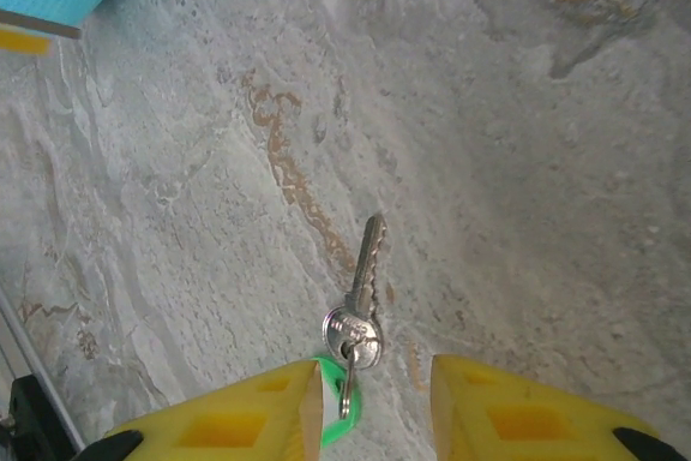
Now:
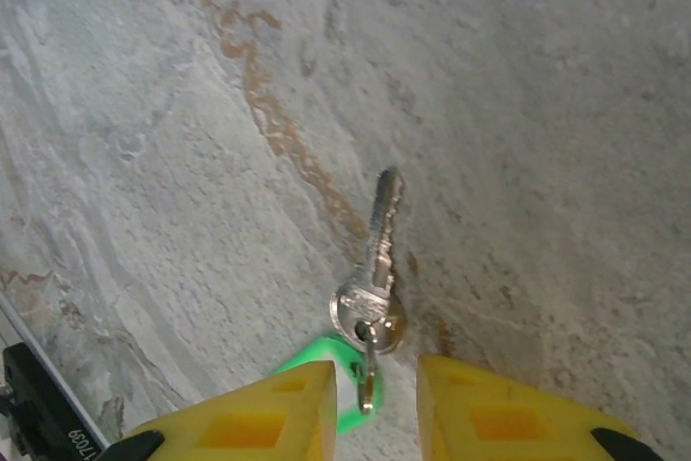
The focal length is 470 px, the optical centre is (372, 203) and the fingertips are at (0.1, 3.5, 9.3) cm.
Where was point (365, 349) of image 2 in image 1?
[348, 366]
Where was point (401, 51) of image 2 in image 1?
[388, 127]
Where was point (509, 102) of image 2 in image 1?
[462, 168]
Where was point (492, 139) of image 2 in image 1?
[450, 195]
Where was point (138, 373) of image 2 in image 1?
[144, 401]
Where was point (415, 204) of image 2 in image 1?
[394, 244]
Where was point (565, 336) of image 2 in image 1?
[503, 351]
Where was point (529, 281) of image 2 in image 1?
[476, 306]
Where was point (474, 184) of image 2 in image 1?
[437, 229]
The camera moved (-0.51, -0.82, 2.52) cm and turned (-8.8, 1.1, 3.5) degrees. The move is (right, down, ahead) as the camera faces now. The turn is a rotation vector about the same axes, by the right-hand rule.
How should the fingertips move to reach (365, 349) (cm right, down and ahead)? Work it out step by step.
In image 1: (348, 366)
Lens distortion: small
Without the rotation = (348, 366) rotated by (8.8, -1.1, -3.5) degrees = (348, 290)
Parallax in y = 290 - 349 = -59 px
Pixels from centre = 290 - 203 = 87 px
Depth = (focal length * move down - pixels from centre * move ahead) / parallax = (470 * (-0.82) - 87 * 2.52) / (-59) = (-385.4 - 219.24) / (-59) = -604.64 / (-59) = 10.2 cm
Right of the camera = (x - centre x) * depth / focal length = (365 - 372) * 10.2 / 470 = -0.2 cm
Down from the camera = (y - centre y) * depth / focal length = (349 - 203) * 10.2 / 470 = 3.2 cm
Offset = (right, down, depth) - fingertips = (-0.2, 3.2, 10.2) - (0.1, 3.5, 9.3) = (-0.3, -0.3, 0.9) cm
Between the fingers? maybe
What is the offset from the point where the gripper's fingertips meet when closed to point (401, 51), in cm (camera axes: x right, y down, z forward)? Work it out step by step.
In image 1: (388, 127)
Lens distortion: small
Without the rotation = (388, 127) rotated by (8.8, -1.1, -3.5) degrees = (372, 50)
Parallax in x = 372 - 401 = -29 px
Pixels from centre = 372 - 372 = 0 px
Depth = (focal length * move right - pixels from centre * move ahead) / parallax = (470 * (-0.51) - 0 * 2.52) / (-29) = (-239.7 - 0) / (-29) = -239.7 / (-29) = 8.3 cm
Right of the camera = (x - centre x) * depth / focal length = (401 - 372) * 8.3 / 470 = 0.5 cm
Down from the camera = (y - centre y) * depth / focal length = (51 - 203) * 8.3 / 470 = -2.7 cm
Offset = (right, down, depth) - fingertips = (0.5, -2.7, 8.3) - (0.1, 3.5, 9.3) = (0.4, -6.2, -1.0) cm
Between the fingers? no
